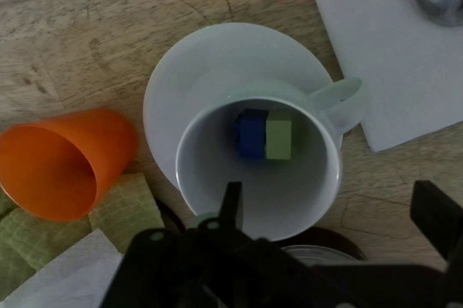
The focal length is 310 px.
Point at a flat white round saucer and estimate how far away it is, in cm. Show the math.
Location: (232, 51)
Opposite edges: (145, 137), (290, 37)
Span in the image = √((290 - 145)² + (137 - 37)²) = 176 px
True span ≈ 15.0 cm
Depth = focal length × true span / span in the image = 310 × 15.0 / 176 = 26.4 cm
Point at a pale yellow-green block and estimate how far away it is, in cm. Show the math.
Location: (279, 136)
Opposite edges: (278, 159), (279, 111)
Span in the image = √((279 - 278)² + (159 - 111)²) = 48 px
True span ≈ 3.8 cm
Depth = focal length × true span / span in the image = 310 × 3.8 / 48 = 24.5 cm
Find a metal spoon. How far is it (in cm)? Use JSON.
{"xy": [450, 14], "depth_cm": 22.4}
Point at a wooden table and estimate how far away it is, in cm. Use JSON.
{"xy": [386, 171], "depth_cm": 29.3}
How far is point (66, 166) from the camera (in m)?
0.278
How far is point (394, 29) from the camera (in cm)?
24.1
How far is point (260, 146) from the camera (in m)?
0.241
